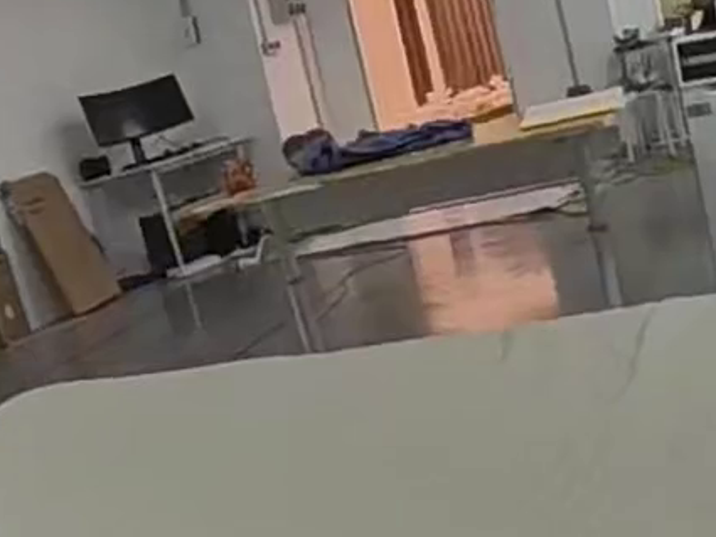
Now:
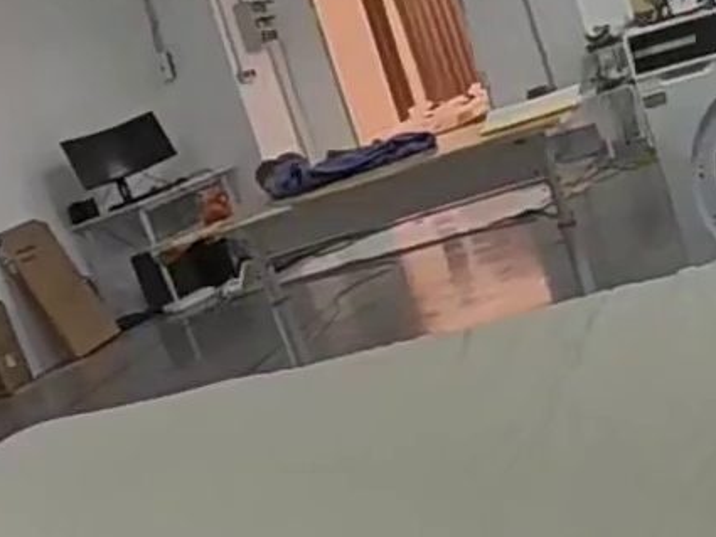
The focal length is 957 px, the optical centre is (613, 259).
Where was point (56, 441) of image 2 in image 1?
[60, 408]
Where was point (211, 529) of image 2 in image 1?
[237, 521]
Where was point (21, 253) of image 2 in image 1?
[29, 205]
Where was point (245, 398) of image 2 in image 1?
[268, 380]
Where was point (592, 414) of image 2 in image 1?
[654, 434]
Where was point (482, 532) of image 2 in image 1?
out of view
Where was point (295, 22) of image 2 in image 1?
out of view
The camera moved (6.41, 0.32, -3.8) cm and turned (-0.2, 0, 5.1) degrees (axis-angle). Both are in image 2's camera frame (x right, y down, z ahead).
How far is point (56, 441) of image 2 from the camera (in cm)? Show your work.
Same point in image 1: (60, 408)
Lens distortion: too large to triangulate
Estimated depth ~ 121.6 cm
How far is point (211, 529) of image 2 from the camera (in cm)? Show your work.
Same point in image 1: (237, 521)
Lens distortion: too large to triangulate
Estimated depth ~ 78.6 cm
